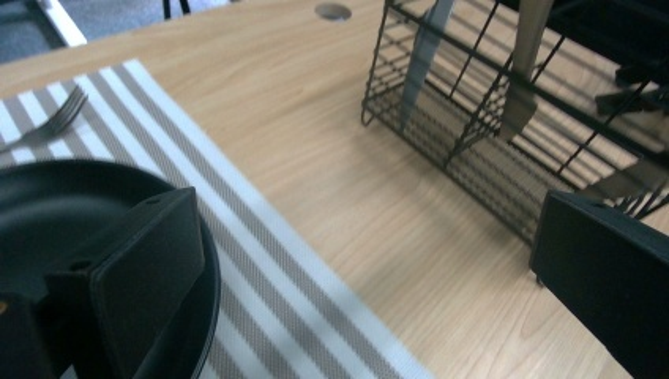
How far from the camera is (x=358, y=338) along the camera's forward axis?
0.704 feet

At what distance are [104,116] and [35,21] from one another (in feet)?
5.125

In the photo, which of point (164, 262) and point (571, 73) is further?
point (571, 73)

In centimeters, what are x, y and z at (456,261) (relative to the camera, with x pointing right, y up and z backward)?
(9.1, -5.3, -25.5)

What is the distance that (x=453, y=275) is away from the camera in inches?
9.77

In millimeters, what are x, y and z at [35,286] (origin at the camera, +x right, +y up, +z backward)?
(-179, -58, -203)

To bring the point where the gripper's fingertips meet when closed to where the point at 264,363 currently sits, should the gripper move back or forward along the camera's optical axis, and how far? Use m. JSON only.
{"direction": "forward", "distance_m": 0.087}

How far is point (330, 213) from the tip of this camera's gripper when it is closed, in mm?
155

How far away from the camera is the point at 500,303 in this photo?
0.785 feet

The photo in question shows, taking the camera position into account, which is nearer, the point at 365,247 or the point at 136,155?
the point at 365,247

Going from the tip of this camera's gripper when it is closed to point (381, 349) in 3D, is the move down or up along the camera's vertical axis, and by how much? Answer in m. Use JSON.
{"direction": "down", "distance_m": 0.092}

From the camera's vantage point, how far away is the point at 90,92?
0.316 meters

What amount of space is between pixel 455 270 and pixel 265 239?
14.0cm

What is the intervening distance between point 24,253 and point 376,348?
226 millimetres

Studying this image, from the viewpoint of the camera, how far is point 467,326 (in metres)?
0.228

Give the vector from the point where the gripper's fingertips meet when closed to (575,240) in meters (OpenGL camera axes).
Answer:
(0.043, -0.004, 0.039)

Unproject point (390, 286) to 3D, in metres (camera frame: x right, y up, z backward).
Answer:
(0.039, -0.067, -0.238)

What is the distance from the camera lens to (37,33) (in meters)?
1.306

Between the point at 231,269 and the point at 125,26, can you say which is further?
the point at 125,26

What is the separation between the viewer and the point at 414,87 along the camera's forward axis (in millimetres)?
284

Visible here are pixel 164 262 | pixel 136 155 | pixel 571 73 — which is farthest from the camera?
pixel 571 73

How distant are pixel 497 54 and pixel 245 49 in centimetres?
31.6

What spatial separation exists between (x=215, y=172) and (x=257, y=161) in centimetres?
3.6

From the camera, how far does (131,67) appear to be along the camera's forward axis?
0.344 metres

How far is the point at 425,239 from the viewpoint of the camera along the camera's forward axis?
263mm

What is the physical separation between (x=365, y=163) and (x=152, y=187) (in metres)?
0.168

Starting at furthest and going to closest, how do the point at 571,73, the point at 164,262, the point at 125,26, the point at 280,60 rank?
the point at 125,26, the point at 571,73, the point at 280,60, the point at 164,262
